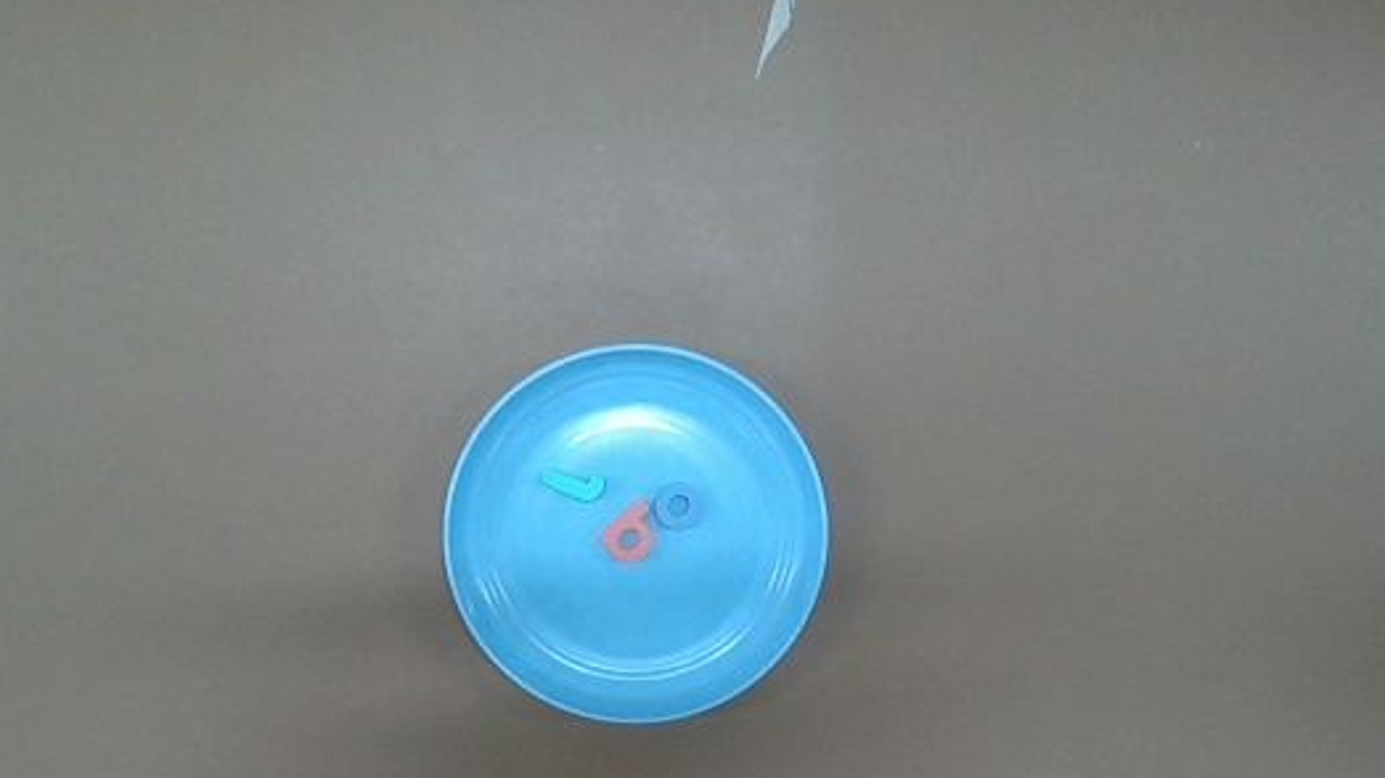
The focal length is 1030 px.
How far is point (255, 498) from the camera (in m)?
0.546
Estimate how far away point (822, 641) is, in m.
0.563
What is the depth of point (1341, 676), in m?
0.572
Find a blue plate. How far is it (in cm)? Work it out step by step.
Pixel: (639, 519)
Edge pixels: (501, 668), (769, 400)
Span in the image = √((769 − 501)² + (668 − 400)²) = 379 px
Actual span ≈ 19.6 cm
Distance = focal length × actual span ÷ span in the image = 1030 × 19.6 ÷ 379 = 53.3 cm
